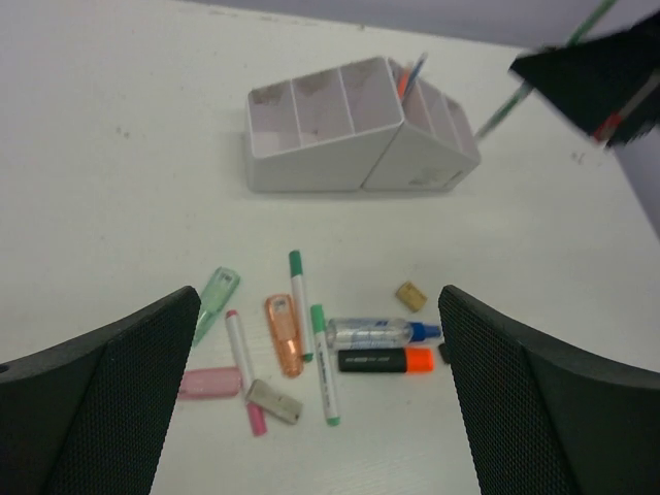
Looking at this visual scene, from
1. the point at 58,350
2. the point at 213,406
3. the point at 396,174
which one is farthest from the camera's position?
the point at 396,174

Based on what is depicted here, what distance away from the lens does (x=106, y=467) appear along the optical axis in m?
0.091

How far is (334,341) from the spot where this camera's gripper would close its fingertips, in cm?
27.9

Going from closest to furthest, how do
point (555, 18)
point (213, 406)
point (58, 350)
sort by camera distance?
point (58, 350) < point (213, 406) < point (555, 18)

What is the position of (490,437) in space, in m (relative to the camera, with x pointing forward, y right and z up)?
(0.106, 0.041, -0.050)

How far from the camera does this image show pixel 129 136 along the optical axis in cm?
46.4

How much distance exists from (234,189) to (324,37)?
31.8 centimetres

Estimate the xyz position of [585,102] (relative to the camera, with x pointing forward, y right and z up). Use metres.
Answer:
(0.268, 0.168, 0.100)

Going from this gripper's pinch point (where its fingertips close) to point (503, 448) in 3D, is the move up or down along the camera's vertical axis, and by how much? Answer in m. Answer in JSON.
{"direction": "down", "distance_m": 0.024}

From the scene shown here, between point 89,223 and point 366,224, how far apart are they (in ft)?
1.013

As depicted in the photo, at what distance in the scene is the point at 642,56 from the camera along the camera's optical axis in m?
0.239

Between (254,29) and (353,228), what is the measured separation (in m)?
0.344

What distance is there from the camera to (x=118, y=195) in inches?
17.00

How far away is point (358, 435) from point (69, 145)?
43.9cm

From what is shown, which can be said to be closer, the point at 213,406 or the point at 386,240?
the point at 213,406

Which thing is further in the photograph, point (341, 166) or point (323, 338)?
point (341, 166)

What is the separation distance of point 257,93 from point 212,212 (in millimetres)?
144

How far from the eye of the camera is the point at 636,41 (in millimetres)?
241

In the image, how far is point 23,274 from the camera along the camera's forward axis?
1.232 feet

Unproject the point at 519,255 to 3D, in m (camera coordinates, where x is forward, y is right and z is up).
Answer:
(0.559, 0.255, -0.006)

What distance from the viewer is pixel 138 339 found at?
0.347 feet

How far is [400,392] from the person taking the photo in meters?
0.433

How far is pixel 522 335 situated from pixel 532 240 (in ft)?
1.761

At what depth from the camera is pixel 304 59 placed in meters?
0.595

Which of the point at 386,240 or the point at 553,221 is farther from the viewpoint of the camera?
the point at 553,221

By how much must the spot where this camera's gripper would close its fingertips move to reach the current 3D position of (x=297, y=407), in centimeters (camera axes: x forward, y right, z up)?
(23.7, -2.9, -12.7)

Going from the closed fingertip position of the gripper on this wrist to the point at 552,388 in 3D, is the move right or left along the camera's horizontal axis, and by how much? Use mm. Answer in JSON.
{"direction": "right", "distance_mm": 49}
